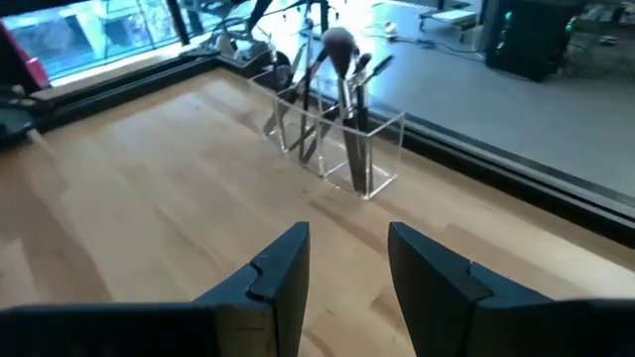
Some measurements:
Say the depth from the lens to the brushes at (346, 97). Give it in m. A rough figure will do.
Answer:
0.31 meters.
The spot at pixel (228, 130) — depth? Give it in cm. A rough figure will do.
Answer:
44 centimeters.
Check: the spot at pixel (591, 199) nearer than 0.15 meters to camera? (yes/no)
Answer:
No.
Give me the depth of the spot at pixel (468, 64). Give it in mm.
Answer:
2560 millimeters.
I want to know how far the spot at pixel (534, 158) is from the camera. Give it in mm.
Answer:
1648 millimeters.
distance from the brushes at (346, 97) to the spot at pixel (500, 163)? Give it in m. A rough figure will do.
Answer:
0.17 meters.
